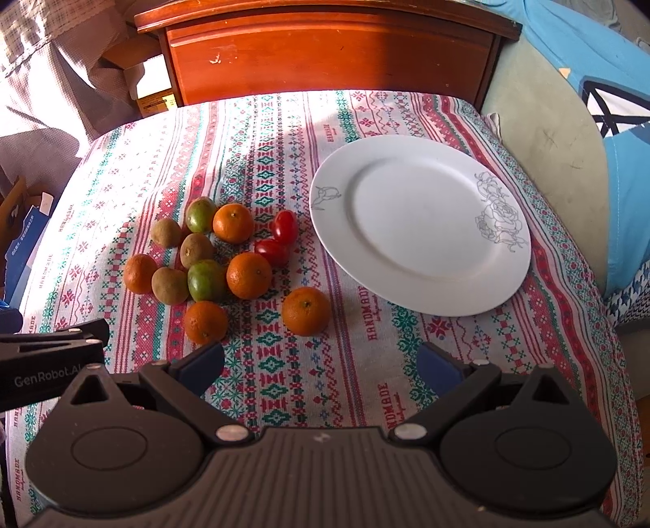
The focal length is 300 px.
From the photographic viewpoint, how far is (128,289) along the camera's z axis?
216 mm

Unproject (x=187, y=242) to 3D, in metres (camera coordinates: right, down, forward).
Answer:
(-0.100, -0.023, 0.210)

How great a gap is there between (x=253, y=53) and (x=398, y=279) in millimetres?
327

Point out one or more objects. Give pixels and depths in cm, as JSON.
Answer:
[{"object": "wooden headboard", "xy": [333, 53], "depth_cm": 30.9}, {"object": "white plate", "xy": [421, 228], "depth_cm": 24.4}]

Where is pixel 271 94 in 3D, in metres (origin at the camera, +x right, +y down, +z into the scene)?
(-0.063, -0.227, 0.335)

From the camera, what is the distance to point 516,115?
0.301 meters

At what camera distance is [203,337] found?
7.10 inches

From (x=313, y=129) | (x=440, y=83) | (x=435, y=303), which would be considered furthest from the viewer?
(x=440, y=83)

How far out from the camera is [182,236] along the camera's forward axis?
0.793ft

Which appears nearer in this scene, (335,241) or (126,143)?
(335,241)

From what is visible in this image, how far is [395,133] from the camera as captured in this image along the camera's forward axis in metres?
0.322

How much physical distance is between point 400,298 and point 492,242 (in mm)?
115

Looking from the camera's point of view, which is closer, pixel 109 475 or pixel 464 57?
pixel 109 475

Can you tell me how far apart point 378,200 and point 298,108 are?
0.592ft

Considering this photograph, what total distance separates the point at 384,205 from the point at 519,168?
196 mm

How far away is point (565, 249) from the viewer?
224 millimetres

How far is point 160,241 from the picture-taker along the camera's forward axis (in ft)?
0.725

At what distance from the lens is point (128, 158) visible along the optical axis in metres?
0.306
